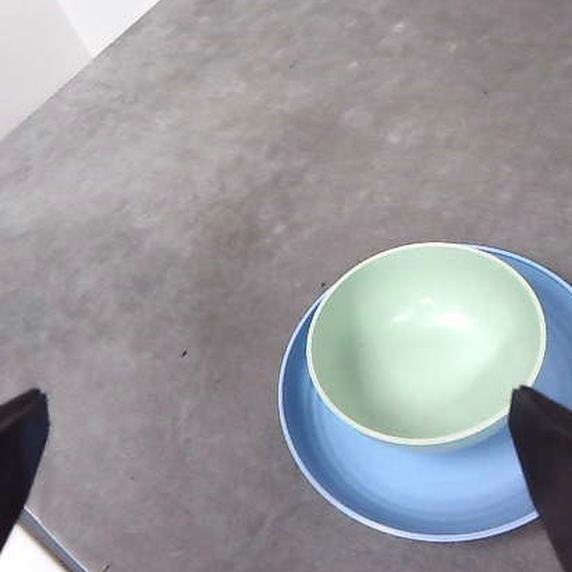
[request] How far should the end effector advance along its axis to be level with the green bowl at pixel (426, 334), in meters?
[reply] 0.272 m.
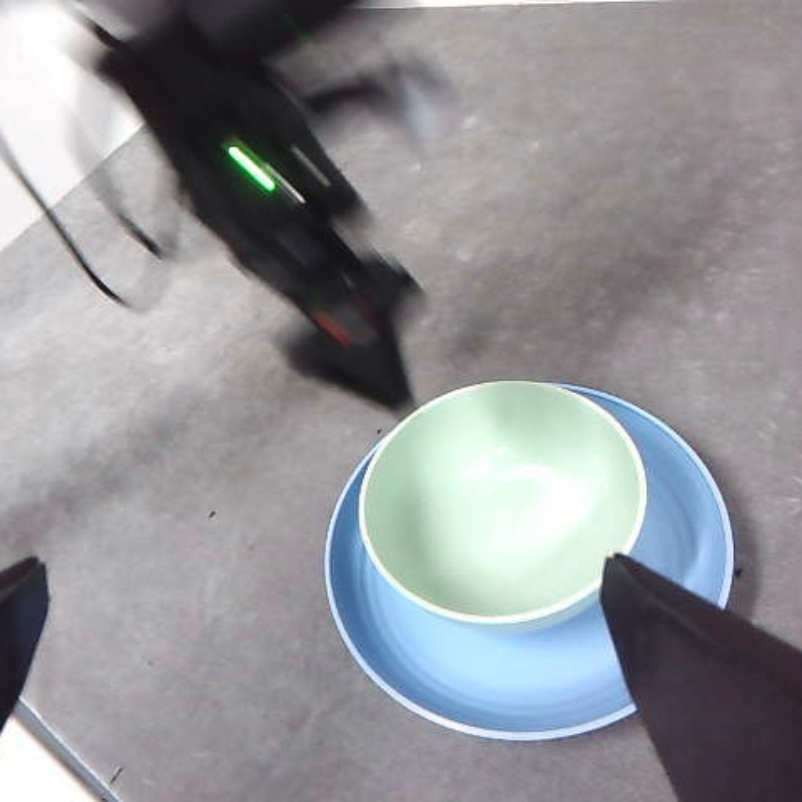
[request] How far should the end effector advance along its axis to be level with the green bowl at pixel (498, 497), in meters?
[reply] 0.271 m.
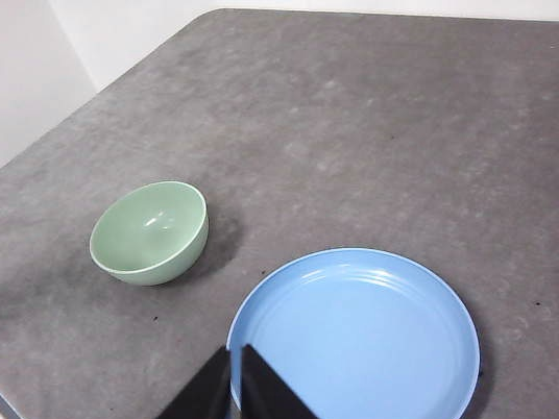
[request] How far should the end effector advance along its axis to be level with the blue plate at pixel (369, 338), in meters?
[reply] 0.246 m.
